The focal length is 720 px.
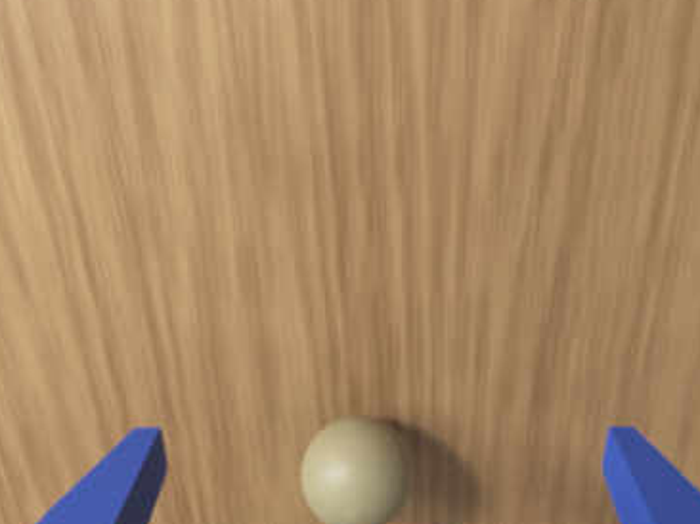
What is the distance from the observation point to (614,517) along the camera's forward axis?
13.09 inches

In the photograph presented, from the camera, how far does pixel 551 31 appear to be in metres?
0.233

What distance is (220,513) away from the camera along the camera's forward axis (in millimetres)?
340

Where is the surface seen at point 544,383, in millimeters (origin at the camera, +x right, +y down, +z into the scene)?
(83, 51, 299)

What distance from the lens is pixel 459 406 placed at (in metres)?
0.306

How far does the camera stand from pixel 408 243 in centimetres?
27.1

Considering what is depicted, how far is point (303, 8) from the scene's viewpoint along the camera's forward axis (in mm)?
234

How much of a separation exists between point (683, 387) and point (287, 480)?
17.9 cm

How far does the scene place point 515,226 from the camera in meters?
0.266

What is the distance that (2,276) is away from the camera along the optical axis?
28.6 centimetres

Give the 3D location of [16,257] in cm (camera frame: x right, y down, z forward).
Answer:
(-12.6, -0.2, 28.2)

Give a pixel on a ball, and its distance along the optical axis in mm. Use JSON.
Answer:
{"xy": [358, 475], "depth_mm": 272}
